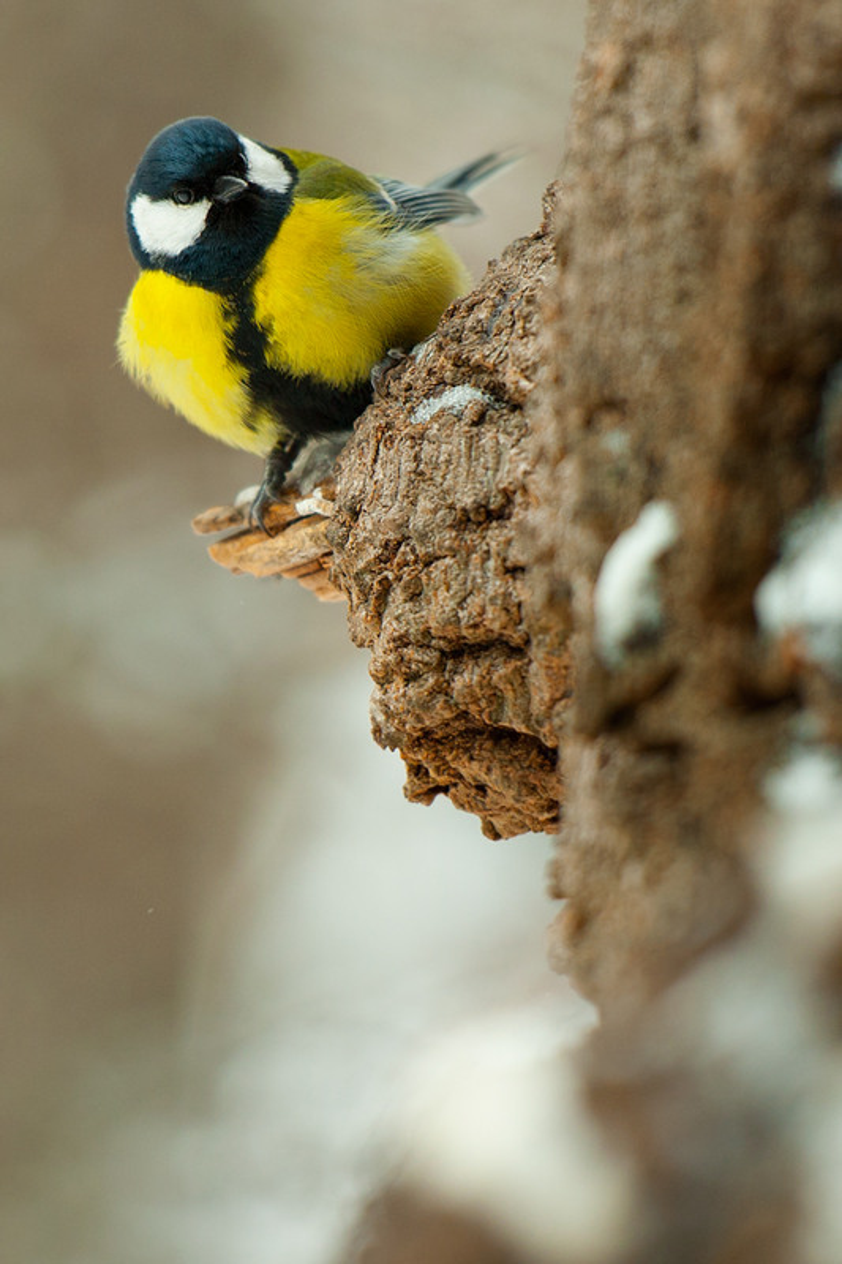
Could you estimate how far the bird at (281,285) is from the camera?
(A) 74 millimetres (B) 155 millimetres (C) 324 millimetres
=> C
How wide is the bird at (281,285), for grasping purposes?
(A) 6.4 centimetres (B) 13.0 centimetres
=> A
